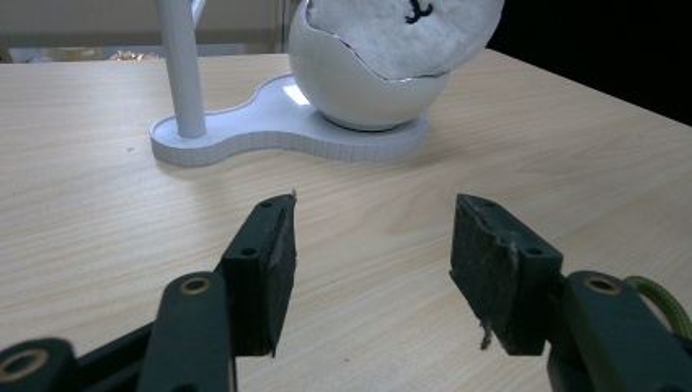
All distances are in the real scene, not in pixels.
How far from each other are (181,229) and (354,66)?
0.501 ft

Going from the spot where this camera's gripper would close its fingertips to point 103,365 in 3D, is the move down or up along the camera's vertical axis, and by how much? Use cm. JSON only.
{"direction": "down", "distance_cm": 2.1}

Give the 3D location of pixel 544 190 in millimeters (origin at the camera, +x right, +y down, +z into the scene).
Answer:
(164, -5, 292)

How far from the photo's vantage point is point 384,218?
0.766ft

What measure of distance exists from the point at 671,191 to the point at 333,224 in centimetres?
32.1

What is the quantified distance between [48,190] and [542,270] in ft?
0.846

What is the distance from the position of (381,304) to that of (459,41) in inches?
7.82

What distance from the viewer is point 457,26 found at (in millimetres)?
260

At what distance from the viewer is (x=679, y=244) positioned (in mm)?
259

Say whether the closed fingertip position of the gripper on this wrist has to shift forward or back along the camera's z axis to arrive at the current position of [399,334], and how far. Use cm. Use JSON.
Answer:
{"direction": "forward", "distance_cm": 5.3}

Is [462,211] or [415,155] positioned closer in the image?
[462,211]

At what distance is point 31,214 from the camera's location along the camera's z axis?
0.193m

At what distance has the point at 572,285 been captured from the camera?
0.066 meters

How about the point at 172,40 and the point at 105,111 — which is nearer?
the point at 172,40

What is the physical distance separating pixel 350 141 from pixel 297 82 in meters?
0.064

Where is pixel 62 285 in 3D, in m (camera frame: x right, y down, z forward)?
(-0.130, 0.041, 0.161)

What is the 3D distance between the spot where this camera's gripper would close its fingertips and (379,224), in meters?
0.115

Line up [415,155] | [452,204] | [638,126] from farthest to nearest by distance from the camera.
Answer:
1. [638,126]
2. [415,155]
3. [452,204]

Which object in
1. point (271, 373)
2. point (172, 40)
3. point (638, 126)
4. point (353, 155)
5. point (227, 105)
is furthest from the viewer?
point (638, 126)

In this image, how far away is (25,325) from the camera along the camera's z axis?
14.5cm

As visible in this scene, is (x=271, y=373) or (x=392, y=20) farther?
(x=392, y=20)

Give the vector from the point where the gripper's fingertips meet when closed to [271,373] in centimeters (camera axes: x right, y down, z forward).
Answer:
(-4.0, 6.5, 3.0)

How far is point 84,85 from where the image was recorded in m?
0.327

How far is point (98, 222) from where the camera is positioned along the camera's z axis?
0.195 metres

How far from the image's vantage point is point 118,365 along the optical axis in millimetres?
61

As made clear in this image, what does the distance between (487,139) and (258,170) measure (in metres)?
0.230

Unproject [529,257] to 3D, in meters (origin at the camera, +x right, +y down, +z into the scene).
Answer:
(0.037, 0.012, 0.070)
